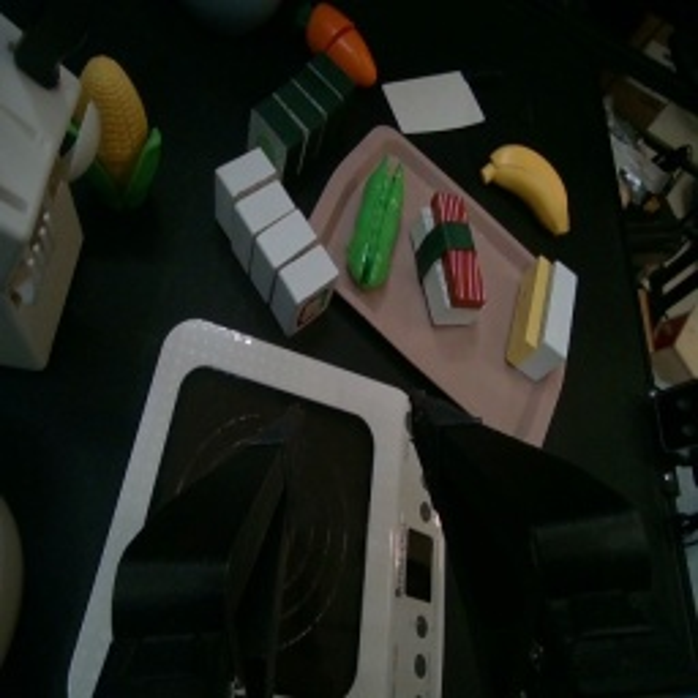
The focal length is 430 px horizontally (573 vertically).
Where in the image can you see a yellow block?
(541, 320)

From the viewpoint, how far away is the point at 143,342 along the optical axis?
0.746ft

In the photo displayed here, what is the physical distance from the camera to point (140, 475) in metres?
0.19

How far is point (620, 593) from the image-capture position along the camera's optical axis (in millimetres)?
72

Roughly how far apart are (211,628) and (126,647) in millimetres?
14

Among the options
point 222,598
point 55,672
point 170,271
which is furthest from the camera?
point 170,271

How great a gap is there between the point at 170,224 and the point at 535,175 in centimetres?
27.2

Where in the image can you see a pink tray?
[410, 355]

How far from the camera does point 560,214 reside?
0.34 meters

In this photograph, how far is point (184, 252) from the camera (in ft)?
0.82

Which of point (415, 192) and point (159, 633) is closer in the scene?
point (159, 633)

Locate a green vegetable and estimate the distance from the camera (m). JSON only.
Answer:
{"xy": [380, 224], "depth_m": 0.273}

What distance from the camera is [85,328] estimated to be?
0.725 feet

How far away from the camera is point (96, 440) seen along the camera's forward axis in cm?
20.8

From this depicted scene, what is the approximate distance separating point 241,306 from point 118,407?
0.08m

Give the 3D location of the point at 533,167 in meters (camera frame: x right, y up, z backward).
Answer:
(0.145, 0.110, -0.338)

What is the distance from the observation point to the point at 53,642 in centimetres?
18.0

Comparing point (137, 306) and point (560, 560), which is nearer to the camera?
point (560, 560)

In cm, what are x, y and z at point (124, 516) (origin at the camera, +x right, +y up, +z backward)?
(-9.6, -5.2, -18.0)

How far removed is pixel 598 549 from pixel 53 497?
0.22 metres

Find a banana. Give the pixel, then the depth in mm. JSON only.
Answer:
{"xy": [527, 184], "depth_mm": 337}
